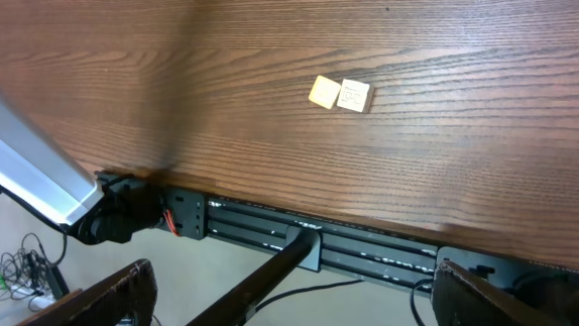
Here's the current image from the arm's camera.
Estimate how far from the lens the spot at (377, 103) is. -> 37.2 centimetres, roughly.
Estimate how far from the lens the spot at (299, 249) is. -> 37.5 centimetres, roughly.
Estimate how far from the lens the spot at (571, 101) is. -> 29.5 centimetres, roughly.
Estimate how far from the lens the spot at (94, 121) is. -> 58.8 centimetres, roughly.
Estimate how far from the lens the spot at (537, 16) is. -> 29.9 centimetres, roughly.
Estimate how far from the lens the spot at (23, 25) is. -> 65.2 centimetres, roughly.
